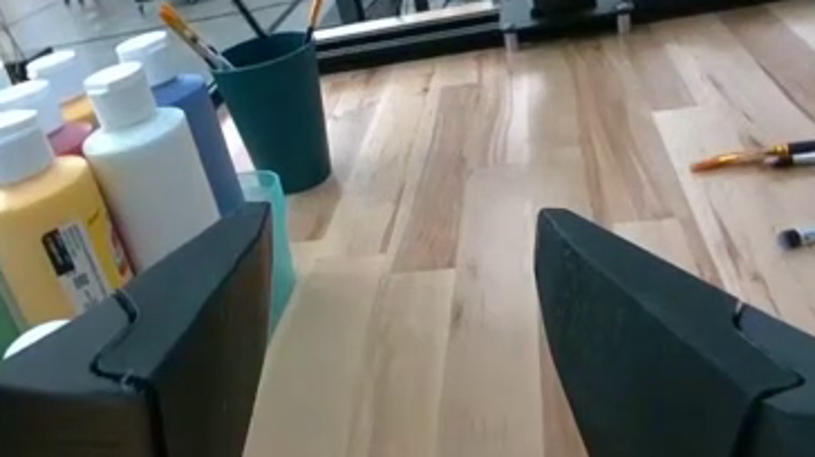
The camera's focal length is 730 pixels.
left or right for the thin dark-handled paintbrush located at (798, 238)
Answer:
Right
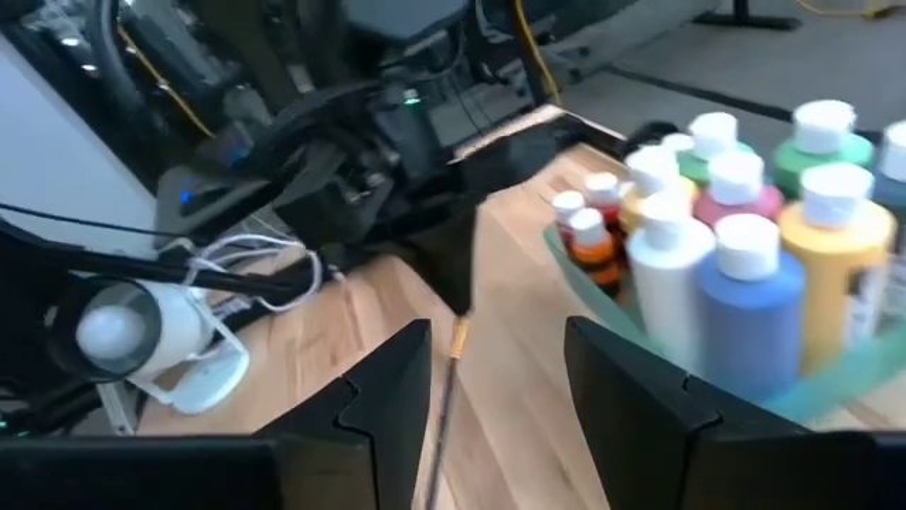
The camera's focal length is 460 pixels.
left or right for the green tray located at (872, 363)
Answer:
Right
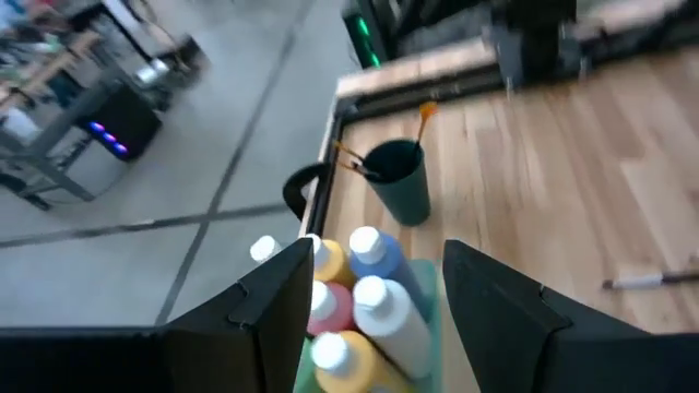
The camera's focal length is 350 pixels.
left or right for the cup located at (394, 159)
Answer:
Right
